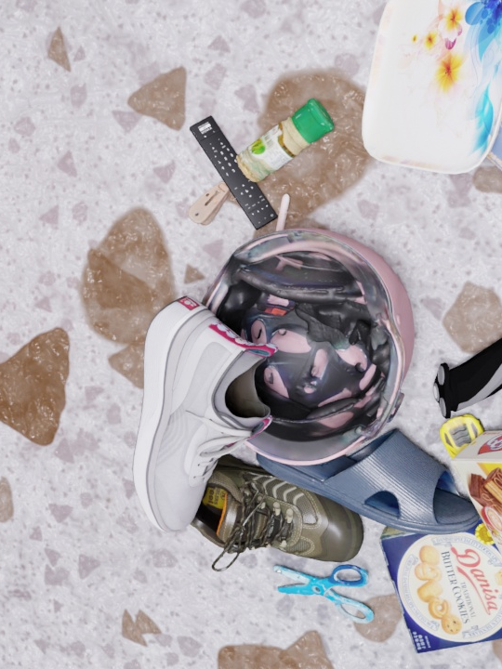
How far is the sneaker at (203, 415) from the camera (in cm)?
86.7
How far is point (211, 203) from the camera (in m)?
0.98
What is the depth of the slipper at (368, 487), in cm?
94.7
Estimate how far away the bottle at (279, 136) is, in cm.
94.3
